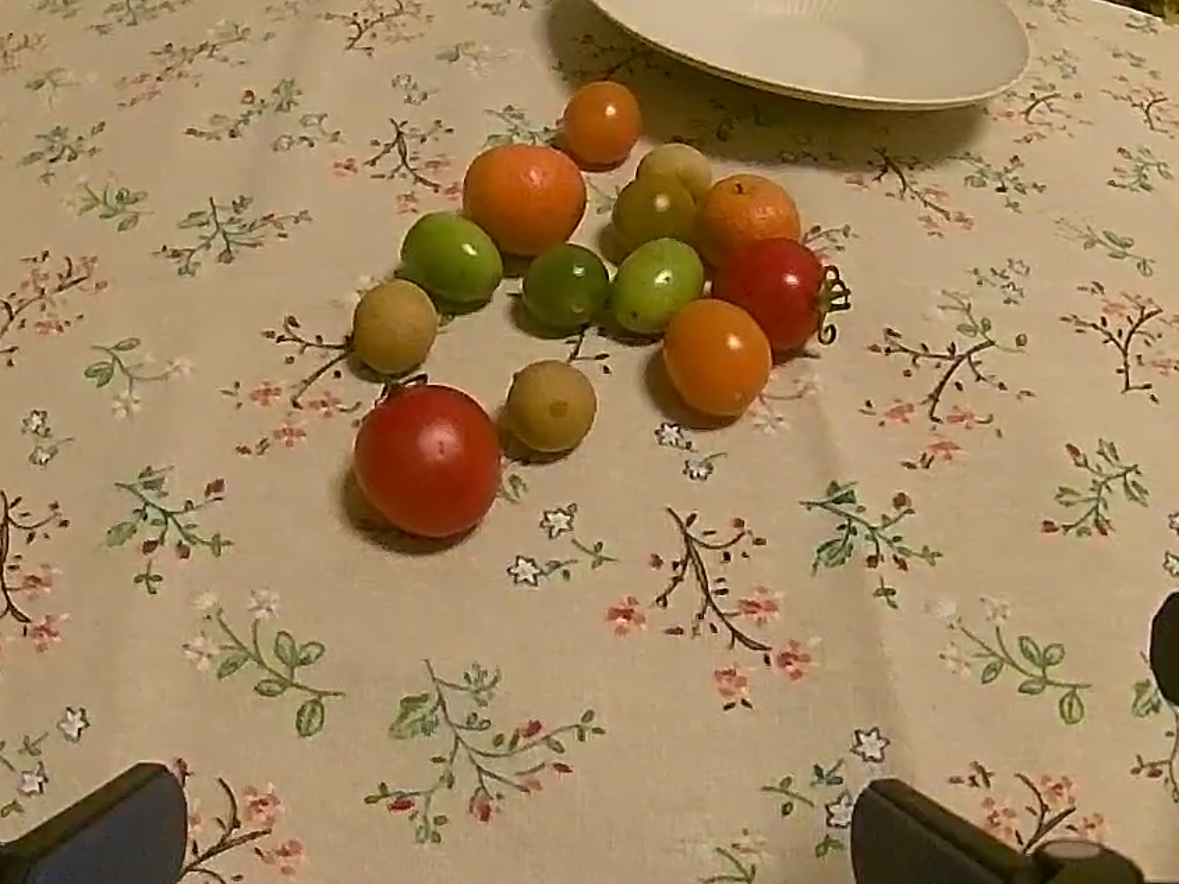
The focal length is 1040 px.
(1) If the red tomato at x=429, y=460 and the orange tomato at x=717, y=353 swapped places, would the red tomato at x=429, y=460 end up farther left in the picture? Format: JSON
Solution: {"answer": "no"}
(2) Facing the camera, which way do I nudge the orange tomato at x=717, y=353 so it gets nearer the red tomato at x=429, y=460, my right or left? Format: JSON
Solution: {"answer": "right"}
